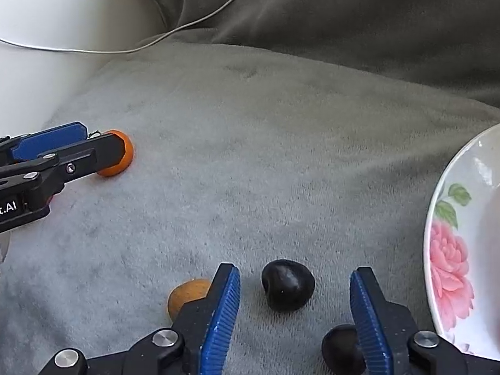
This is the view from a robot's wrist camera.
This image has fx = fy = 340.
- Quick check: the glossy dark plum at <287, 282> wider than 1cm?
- Yes
